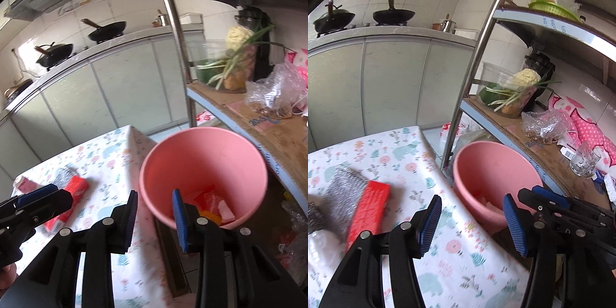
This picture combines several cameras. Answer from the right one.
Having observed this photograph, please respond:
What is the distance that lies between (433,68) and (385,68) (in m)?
0.318

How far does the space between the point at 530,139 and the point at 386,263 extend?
0.462 meters

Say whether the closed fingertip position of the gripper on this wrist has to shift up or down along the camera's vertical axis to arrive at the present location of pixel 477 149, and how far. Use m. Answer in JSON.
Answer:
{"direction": "up", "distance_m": 0.053}

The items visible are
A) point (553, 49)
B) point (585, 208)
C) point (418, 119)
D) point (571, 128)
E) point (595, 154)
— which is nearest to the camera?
point (585, 208)

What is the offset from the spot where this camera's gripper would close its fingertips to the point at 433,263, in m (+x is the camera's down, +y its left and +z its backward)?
(0.109, 0.053, -0.031)

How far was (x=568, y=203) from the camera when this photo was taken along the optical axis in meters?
0.143

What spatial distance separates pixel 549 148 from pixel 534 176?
0.134 m

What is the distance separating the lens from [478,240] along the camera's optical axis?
0.194 meters

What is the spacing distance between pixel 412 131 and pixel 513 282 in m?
0.372

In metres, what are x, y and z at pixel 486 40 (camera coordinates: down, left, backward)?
(-0.408, -0.077, -0.401)

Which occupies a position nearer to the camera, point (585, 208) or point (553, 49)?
point (585, 208)

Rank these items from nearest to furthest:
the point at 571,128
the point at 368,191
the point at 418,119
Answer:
1. the point at 368,191
2. the point at 571,128
3. the point at 418,119

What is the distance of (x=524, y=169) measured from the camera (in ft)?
1.260

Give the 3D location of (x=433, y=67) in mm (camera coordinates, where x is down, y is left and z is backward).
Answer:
(-564, 192, -823)

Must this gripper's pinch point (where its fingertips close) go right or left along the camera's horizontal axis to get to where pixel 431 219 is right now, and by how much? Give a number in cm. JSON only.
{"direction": "left", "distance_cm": 3.1}

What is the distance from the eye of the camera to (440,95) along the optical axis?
3.346 ft

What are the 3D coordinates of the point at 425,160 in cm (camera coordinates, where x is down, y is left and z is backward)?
(1.2, 7.5, -29.1)

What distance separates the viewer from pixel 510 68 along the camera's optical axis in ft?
2.457

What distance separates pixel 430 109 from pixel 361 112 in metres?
0.519

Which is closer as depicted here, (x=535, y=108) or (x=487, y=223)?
(x=487, y=223)

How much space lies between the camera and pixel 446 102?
3.613 ft

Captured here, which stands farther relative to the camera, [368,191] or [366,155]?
[366,155]

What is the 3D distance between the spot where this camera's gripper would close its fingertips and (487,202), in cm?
38.7

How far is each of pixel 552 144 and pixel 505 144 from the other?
0.565 ft

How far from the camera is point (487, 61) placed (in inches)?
33.78

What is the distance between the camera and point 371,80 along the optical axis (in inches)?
25.26

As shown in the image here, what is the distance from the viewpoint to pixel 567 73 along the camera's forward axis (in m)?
0.493
